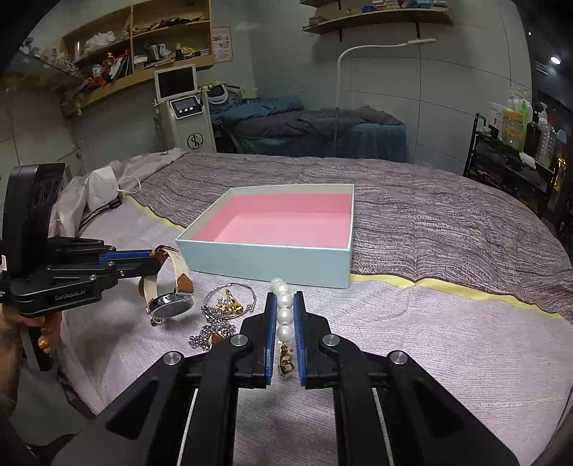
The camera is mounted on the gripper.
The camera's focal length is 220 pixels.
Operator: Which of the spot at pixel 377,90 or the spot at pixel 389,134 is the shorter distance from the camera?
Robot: the spot at pixel 389,134
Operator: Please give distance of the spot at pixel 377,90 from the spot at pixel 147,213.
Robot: approximately 157.7 centimeters
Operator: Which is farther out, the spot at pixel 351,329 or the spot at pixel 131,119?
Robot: the spot at pixel 131,119
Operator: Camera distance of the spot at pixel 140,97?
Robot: approximately 133.0 centimeters
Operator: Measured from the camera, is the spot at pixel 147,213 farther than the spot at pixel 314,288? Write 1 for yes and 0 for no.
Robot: 1
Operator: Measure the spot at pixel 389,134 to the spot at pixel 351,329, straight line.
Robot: approximately 110.0 centimeters
